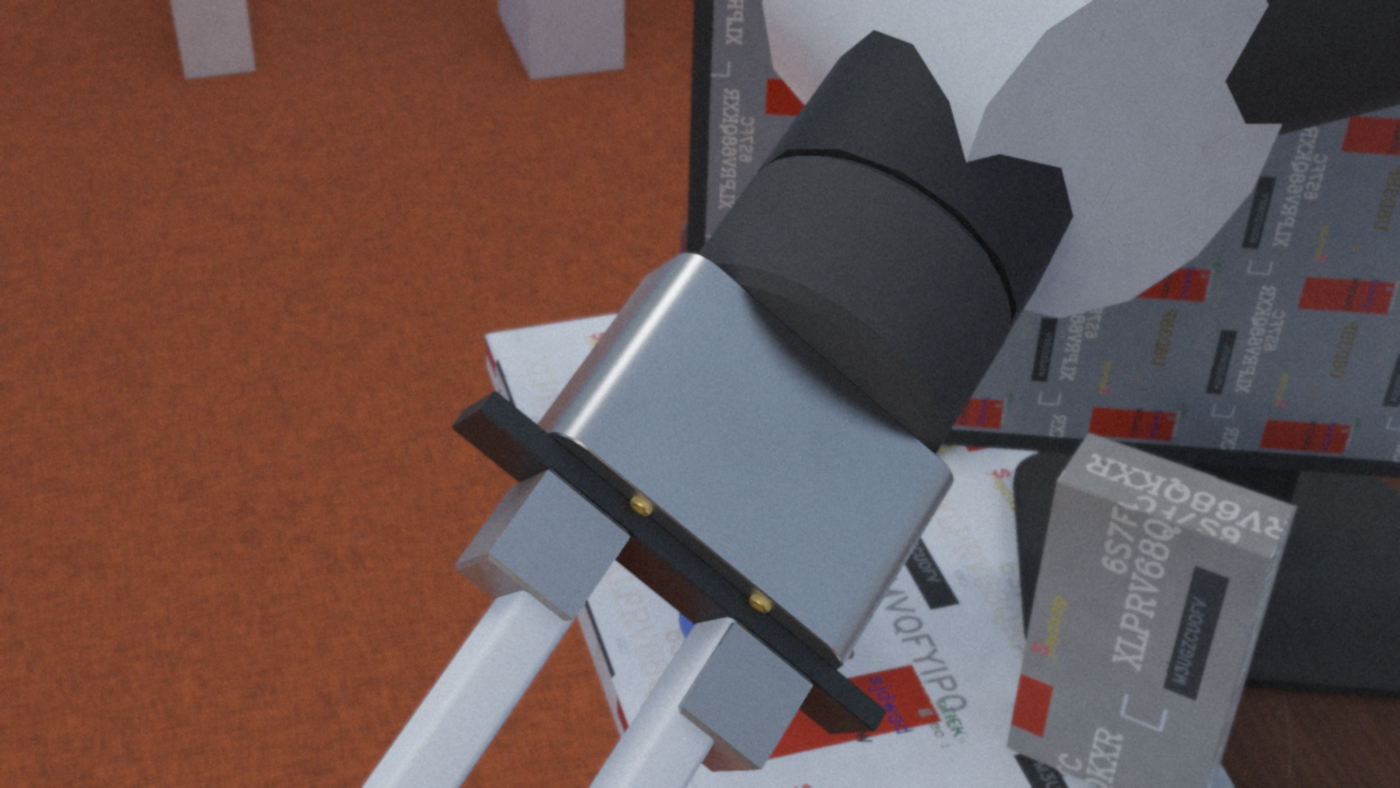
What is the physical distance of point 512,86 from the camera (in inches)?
129.93

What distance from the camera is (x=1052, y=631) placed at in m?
0.855

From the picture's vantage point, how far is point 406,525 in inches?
93.99

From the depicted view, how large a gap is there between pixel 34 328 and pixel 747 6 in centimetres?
211.5

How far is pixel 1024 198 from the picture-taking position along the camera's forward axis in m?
0.428

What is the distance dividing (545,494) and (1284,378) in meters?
0.625

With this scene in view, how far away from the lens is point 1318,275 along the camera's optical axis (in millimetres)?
886

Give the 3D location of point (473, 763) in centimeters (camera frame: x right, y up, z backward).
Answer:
(-4.5, -7.4, -37.4)

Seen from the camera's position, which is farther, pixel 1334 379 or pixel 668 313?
pixel 1334 379

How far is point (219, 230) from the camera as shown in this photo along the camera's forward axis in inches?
114.65

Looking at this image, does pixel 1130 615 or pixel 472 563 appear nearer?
pixel 472 563

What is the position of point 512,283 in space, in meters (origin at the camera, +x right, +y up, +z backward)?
(-0.283, 0.167, -2.820)

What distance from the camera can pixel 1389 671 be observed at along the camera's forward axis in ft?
3.099

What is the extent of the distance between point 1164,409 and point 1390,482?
0.711 feet

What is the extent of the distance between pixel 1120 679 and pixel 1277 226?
223 mm

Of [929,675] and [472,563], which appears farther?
[929,675]

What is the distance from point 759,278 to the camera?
1.338 feet

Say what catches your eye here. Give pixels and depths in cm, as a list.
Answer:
- box (1144, 619): 82.3 cm
